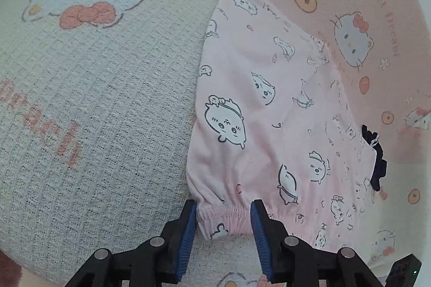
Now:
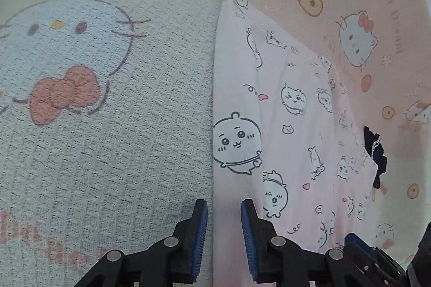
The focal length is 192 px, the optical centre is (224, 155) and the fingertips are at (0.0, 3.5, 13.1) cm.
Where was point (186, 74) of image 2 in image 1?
[184, 21]
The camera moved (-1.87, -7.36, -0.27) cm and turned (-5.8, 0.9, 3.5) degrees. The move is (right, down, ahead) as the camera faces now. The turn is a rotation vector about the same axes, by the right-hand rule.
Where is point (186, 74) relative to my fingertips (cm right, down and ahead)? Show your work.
Same point in image 1: (184, 21)
Lens distortion: too large to triangulate
Depth ≈ 12.8 cm
Right of the camera ≈ -2.7 cm
Down from the camera ≈ -5.9 cm
From the fingertips = (right, down, depth) - fingertips = (-2.7, -5.9, 12.8) - (0.0, 3.5, 13.1) = (-2.7, -9.4, -0.3) cm
If I closed now, would that point be between the fingertips? no
